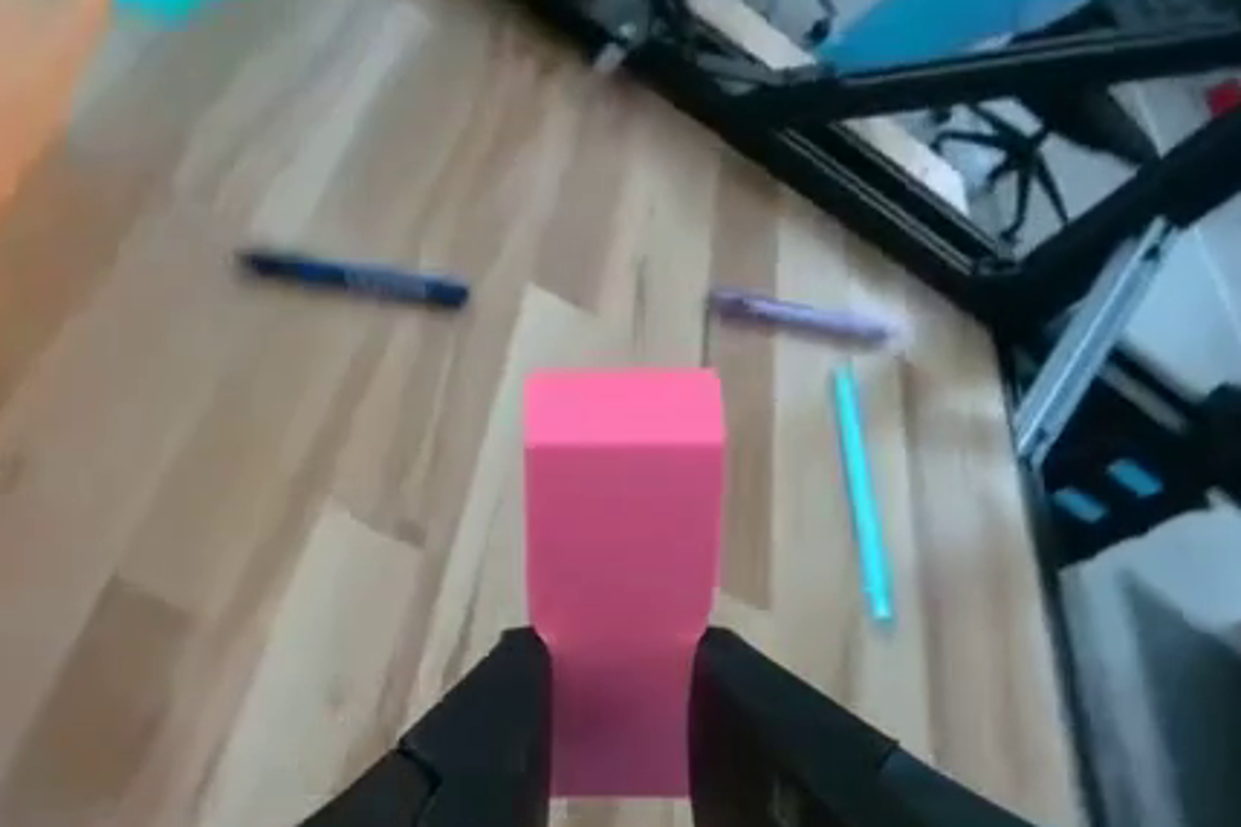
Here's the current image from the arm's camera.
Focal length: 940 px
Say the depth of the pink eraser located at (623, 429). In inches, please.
3.7
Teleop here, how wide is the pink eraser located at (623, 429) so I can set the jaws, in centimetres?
2.0
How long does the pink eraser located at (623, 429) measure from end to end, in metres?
0.049
